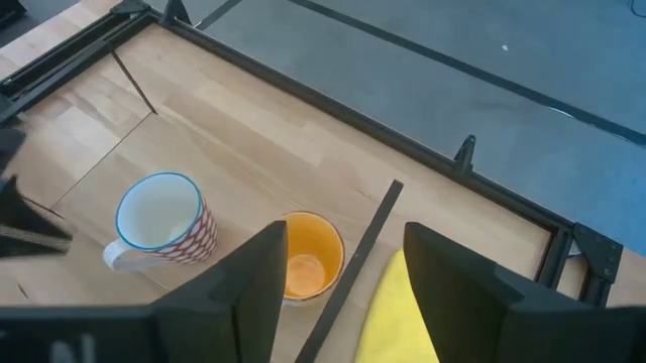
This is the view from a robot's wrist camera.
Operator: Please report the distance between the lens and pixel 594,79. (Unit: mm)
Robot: 1789
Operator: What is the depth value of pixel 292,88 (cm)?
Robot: 59.9
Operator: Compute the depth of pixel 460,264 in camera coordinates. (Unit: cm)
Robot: 7.4
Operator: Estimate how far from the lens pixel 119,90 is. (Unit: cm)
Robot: 60.9
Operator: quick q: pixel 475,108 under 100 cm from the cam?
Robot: Nope
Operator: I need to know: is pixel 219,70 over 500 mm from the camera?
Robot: Yep
